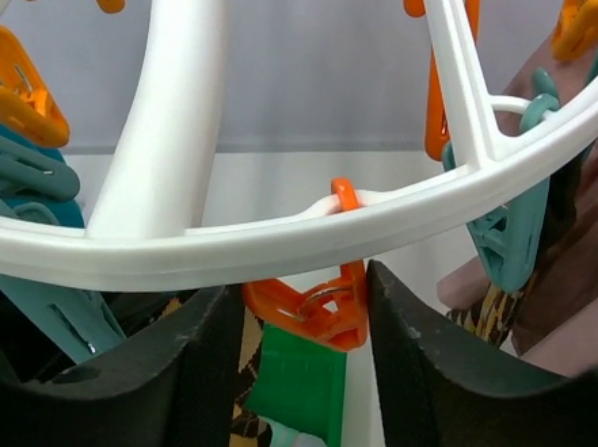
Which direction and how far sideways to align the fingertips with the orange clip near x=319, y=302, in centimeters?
Right: 0.4cm
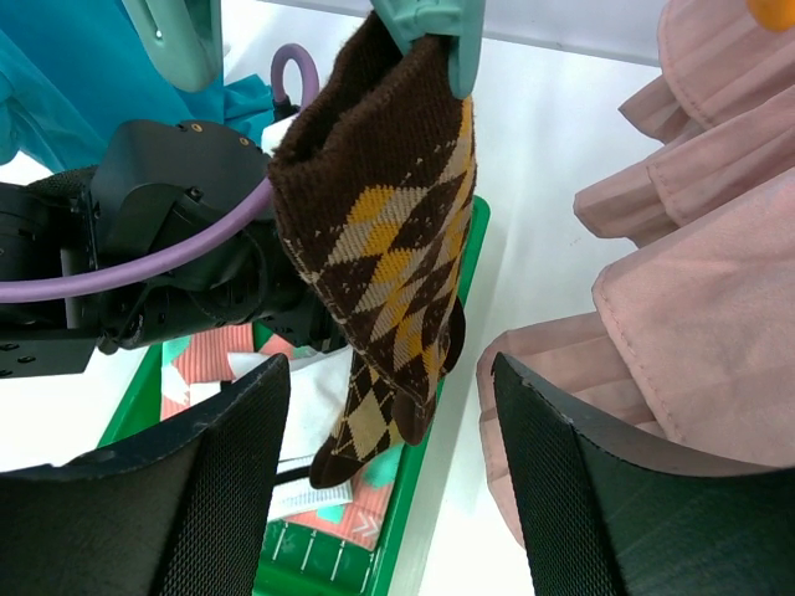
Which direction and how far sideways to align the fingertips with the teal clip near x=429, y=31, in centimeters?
Right: 0.9cm
